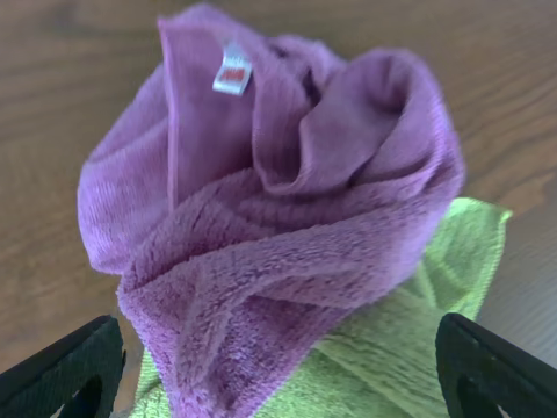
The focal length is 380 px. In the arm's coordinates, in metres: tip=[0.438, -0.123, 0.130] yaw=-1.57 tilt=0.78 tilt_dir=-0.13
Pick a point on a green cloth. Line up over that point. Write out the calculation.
Green cloth: at (366, 375)
Spot straight below the gripper: (254, 344)
Gap right in the image ~ 0.049 m
Gap up in the image ~ -0.013 m
Image right, in the arm's axes = (cos(yaw), sin(yaw)) = (cos(-1.57), sin(-1.57)) = (0.001, -1.000)
Image up, in the arm's axes = (-sin(yaw), cos(yaw)) = (1.000, 0.001)
Move = gap right * image right + gap up * image up = 0.049 * (0.001, -1.000) + (-0.013) * (1.000, 0.001) = (-0.013, -0.049) m
New position = tip + move = (0.438, -0.123) + (-0.013, -0.049) = (0.425, -0.172) m
Length of the move = sqrt((-0.013)**2 + (-0.049)**2) = 0.051 m
Lined up to begin with (within 0.02 m)? 0.051 >= 0.02, so no
